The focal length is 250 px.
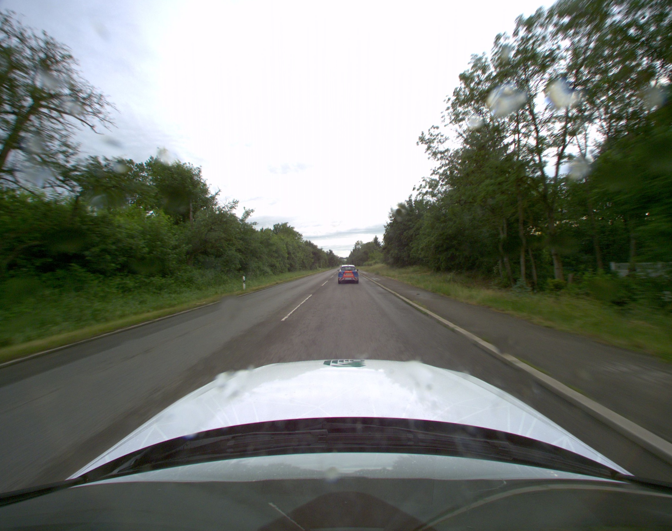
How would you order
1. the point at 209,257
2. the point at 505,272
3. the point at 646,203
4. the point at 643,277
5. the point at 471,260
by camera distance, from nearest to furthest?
the point at 646,203 < the point at 643,277 < the point at 505,272 < the point at 471,260 < the point at 209,257

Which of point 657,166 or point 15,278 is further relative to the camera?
point 15,278

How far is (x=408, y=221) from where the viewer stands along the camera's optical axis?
109 feet

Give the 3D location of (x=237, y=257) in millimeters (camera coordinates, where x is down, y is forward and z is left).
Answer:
(-612, 23546, 9659)

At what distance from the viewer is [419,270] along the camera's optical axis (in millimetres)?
27132

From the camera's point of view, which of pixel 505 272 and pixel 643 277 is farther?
pixel 505 272

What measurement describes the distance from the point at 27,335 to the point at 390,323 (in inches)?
358

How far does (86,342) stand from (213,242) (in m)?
15.9

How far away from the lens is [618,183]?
714 centimetres

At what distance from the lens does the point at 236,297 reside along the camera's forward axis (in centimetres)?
1406

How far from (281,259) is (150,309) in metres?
34.5

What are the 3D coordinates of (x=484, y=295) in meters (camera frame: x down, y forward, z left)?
(1.15, 9.24, -5.29)

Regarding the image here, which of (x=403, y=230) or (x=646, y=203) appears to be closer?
(x=646, y=203)

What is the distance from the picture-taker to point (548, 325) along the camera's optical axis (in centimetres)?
549

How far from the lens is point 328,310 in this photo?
8.50 meters

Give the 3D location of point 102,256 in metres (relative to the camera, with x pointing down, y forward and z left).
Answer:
(-0.37, 12.04, 11.42)

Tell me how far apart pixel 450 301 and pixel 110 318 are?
39.7 ft

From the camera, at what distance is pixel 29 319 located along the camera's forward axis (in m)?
7.80

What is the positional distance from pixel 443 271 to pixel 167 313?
1994 cm

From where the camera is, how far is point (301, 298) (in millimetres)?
11797

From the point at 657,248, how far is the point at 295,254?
4845 centimetres

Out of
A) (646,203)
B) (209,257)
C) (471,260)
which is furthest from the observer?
(209,257)

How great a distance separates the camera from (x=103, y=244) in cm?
1228
